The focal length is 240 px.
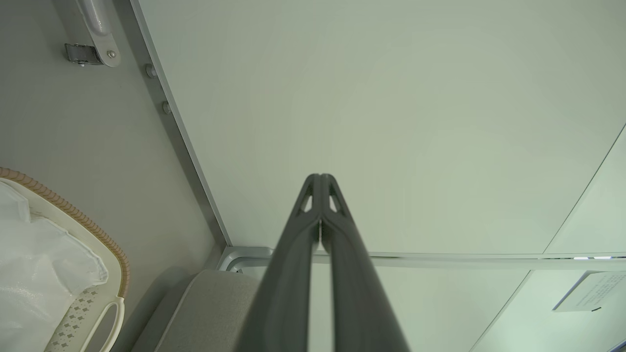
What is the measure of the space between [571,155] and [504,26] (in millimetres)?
372

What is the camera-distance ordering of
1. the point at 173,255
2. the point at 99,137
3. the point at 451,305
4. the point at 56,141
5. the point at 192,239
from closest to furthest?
1. the point at 56,141
2. the point at 99,137
3. the point at 173,255
4. the point at 192,239
5. the point at 451,305

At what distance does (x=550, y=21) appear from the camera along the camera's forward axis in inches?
16.47

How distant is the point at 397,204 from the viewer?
0.706 metres

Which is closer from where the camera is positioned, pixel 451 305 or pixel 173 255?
pixel 173 255

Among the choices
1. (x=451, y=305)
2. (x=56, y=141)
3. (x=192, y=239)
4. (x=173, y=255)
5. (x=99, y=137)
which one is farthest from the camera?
(x=451, y=305)

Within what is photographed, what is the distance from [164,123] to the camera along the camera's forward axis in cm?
67.9

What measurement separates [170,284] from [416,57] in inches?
34.44

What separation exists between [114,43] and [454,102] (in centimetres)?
70.7

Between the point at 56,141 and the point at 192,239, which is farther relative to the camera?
the point at 192,239

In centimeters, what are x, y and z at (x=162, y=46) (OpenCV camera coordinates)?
(-34.6, -28.2, 53.4)

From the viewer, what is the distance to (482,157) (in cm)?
58.4

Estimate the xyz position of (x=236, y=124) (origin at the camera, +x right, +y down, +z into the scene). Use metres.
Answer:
(-0.200, -0.118, 0.623)

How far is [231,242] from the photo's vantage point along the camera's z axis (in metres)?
0.885

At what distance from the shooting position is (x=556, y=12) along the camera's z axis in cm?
40.9

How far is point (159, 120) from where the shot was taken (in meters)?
0.658

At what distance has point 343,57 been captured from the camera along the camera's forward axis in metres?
0.511

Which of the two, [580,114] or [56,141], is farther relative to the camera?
[580,114]

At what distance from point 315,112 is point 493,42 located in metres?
0.386

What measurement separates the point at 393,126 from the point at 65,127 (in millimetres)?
676

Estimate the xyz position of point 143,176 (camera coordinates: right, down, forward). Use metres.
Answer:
(-0.437, 0.019, 0.602)

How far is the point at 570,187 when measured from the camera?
23.57 inches

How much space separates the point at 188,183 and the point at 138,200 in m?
0.201
